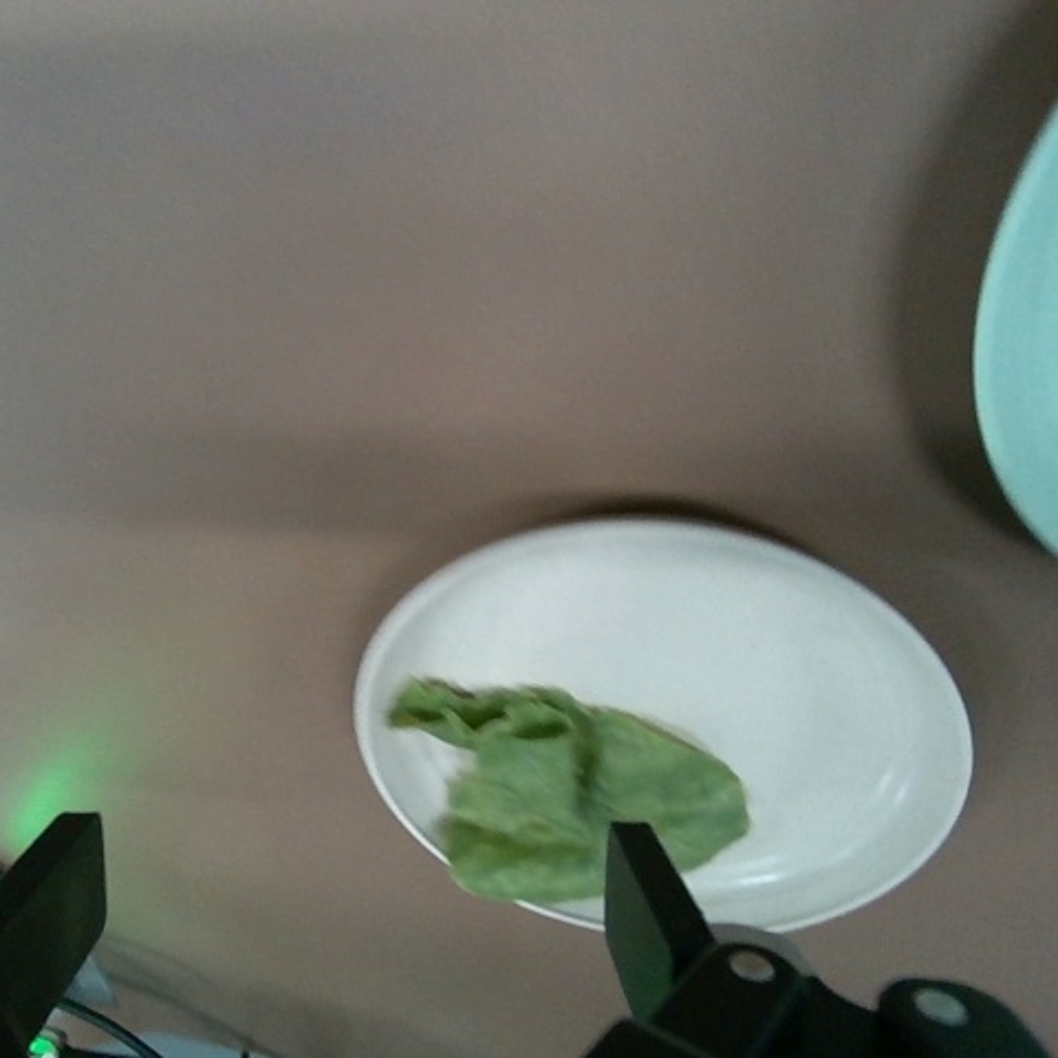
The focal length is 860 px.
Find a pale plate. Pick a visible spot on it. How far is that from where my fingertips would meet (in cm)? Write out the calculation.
Where the fingertips would meet: pixel (356, 861), depth ≈ 16.4 cm
Pale plate: pixel (704, 629), depth ≈ 27.7 cm
Forward = object depth − fingertip depth = 27.7 − 16.4 = 11.3 cm
Right of the fingertips ≈ 10.6 cm
Down from the fingertips ≈ -3.3 cm
Distance = √(forward² + right² + down²) = √(11.3² + 10.6² + (-3.3)²) = 15.8 cm
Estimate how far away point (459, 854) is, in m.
0.326
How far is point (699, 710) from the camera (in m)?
0.296
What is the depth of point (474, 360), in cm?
24.5
